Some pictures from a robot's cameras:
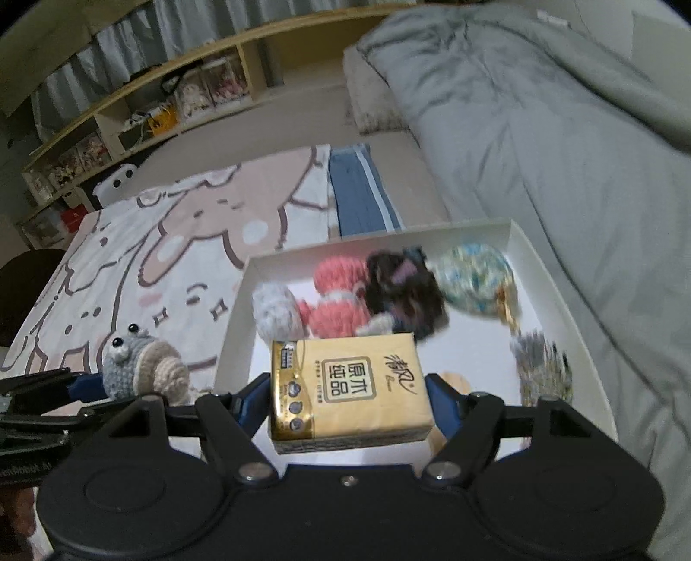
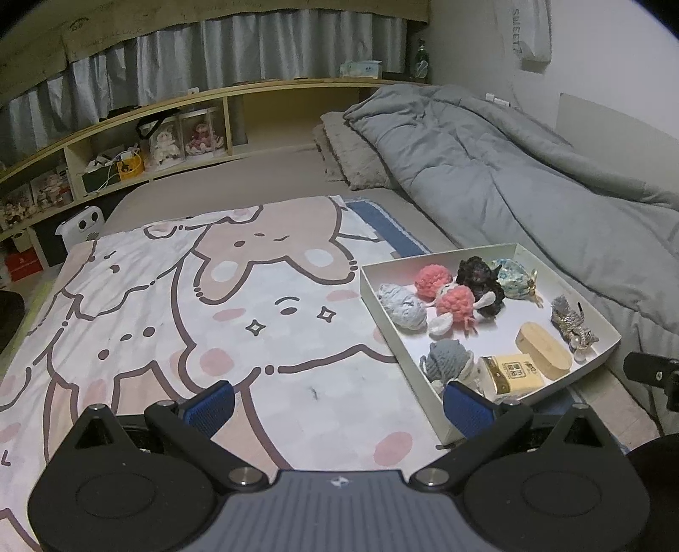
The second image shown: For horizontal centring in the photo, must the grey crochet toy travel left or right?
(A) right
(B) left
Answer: (B)
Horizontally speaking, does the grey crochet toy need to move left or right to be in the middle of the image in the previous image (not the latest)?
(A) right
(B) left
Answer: (A)
